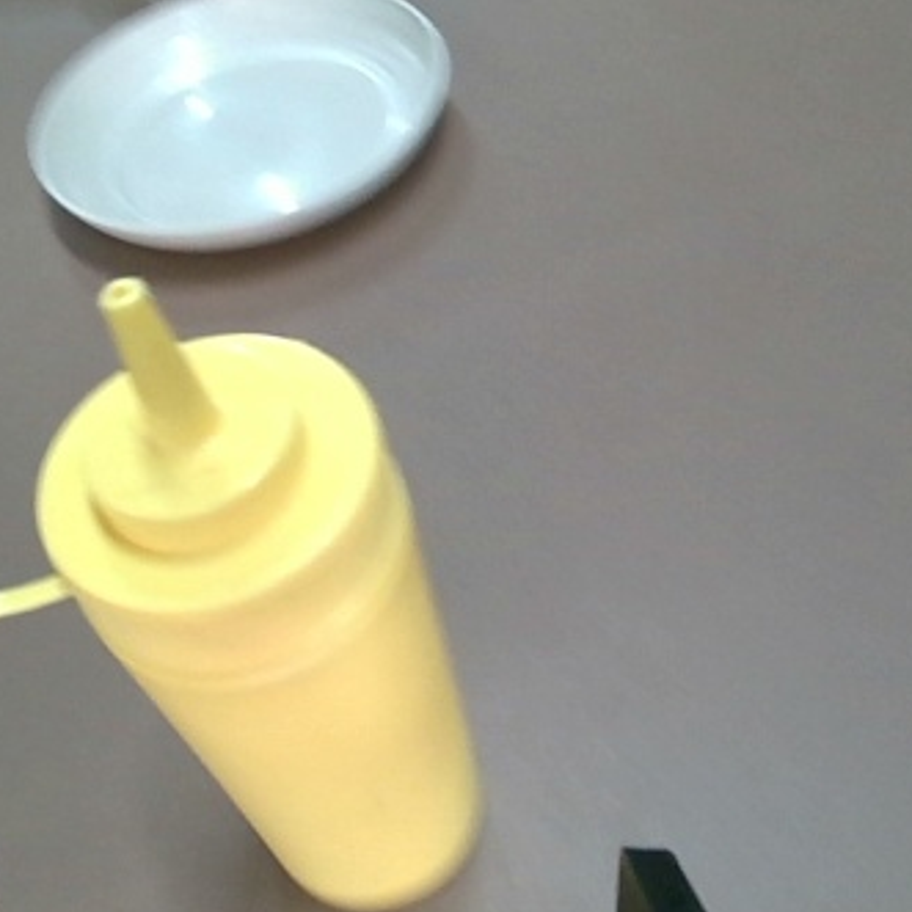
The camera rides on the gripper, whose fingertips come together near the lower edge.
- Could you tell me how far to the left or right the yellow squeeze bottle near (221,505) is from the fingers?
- 0.014 m left.
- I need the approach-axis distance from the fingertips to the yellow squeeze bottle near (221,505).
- 0.006 m.
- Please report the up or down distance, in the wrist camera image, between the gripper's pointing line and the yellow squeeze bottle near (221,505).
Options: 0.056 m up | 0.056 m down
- 0.056 m up
